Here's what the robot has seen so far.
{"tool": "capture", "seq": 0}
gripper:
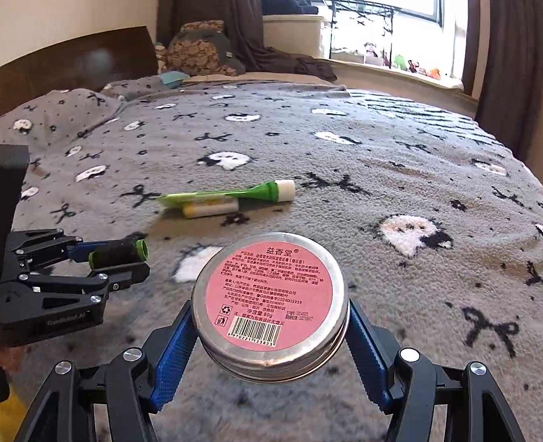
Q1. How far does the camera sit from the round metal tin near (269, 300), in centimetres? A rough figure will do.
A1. 10

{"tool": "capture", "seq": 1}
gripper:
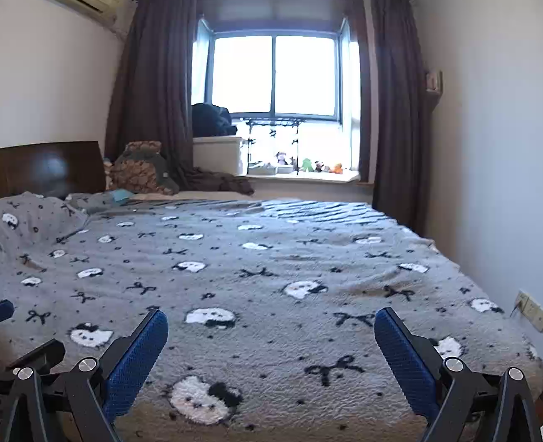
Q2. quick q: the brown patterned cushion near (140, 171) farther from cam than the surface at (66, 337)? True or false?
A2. True

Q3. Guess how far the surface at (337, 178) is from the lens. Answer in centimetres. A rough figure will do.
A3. 198

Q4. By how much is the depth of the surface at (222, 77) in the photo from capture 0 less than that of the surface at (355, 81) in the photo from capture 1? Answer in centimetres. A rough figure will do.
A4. 52

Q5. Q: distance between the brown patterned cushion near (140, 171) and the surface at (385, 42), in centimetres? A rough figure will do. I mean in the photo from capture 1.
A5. 215

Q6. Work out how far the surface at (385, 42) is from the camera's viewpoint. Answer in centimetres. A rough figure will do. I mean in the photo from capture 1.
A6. 153

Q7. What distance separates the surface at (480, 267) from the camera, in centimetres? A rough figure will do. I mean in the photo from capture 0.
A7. 22

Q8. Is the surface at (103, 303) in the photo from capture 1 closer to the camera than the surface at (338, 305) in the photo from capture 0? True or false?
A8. False

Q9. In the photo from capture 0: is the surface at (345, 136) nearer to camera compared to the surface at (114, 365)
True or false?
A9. False

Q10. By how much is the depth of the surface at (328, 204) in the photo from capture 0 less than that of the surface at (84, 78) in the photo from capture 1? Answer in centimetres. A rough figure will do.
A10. 100

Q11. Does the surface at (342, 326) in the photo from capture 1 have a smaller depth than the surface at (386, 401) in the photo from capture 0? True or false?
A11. False

